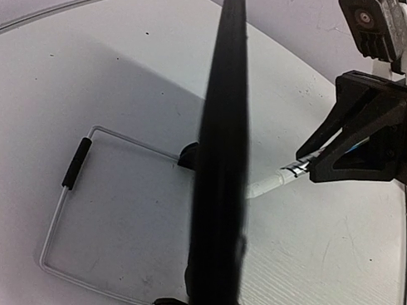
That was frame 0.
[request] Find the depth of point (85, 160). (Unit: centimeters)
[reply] ~26.2cm.
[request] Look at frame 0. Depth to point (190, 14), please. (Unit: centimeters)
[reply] ~55.9cm.
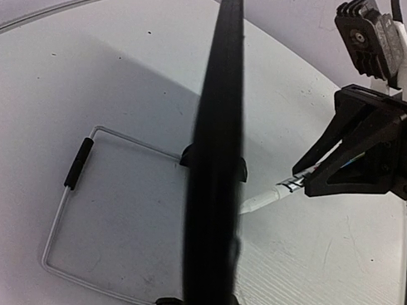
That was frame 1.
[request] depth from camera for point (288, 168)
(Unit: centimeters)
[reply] ~36.5cm.
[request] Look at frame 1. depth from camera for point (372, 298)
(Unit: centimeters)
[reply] ~27.9cm.
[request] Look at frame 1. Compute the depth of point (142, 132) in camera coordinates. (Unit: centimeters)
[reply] ~30.9cm.
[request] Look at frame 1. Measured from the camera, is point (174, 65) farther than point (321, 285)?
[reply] Yes.
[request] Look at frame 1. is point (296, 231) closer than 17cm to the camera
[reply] No.
